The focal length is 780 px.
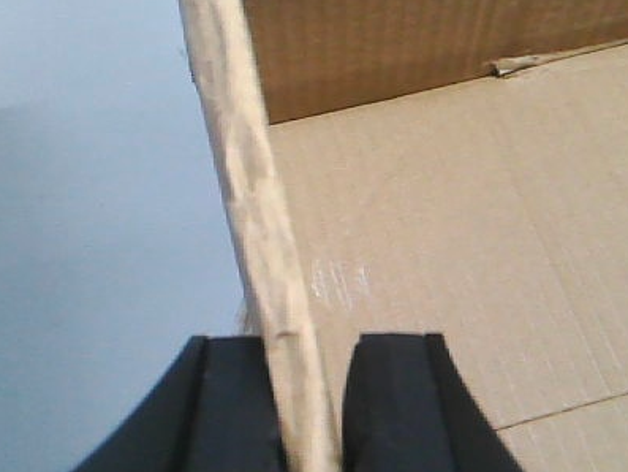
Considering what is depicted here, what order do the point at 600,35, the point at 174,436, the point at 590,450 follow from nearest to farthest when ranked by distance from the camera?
1. the point at 174,436
2. the point at 590,450
3. the point at 600,35

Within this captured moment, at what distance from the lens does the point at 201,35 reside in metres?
0.10

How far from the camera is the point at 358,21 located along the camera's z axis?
293 millimetres

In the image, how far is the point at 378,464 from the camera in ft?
0.27

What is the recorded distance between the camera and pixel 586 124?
13.33 inches

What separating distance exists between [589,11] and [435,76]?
69mm

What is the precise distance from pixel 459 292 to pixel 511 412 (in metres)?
0.05

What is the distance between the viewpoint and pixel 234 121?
107mm

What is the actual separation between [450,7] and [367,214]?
0.292ft

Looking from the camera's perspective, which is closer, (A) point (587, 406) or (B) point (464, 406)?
(B) point (464, 406)

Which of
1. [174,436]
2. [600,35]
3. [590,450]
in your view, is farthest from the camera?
[600,35]

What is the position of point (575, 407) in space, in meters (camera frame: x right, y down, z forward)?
(0.094, 0.062, 0.293)

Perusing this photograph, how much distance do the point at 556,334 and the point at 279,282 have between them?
0.730 feet

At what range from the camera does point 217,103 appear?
0.10m

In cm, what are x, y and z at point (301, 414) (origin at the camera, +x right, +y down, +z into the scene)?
(-0.2, 2.1, 9.4)

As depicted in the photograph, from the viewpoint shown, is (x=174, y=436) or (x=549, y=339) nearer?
(x=174, y=436)

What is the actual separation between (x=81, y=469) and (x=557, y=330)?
0.25 metres

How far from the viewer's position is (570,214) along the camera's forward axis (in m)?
0.32

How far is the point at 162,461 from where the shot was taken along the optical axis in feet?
0.27

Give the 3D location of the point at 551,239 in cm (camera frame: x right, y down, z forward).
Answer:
(9.5, 0.1, 31.7)

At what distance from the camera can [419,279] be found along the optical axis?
0.31 meters
